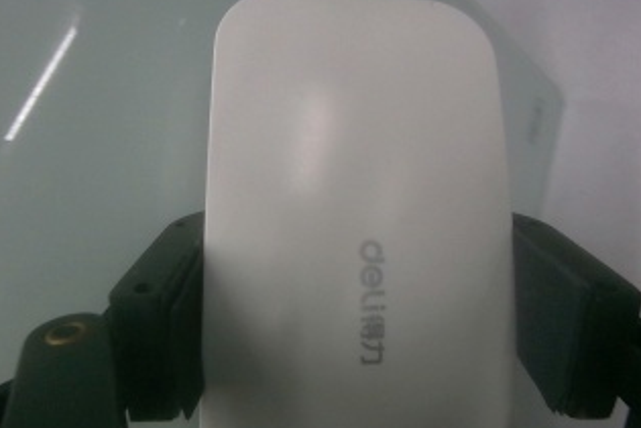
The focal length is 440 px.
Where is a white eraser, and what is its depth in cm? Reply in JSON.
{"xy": [361, 321], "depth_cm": 7.6}
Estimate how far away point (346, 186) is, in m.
0.083
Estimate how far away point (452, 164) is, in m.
0.087
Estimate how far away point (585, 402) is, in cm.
6.6
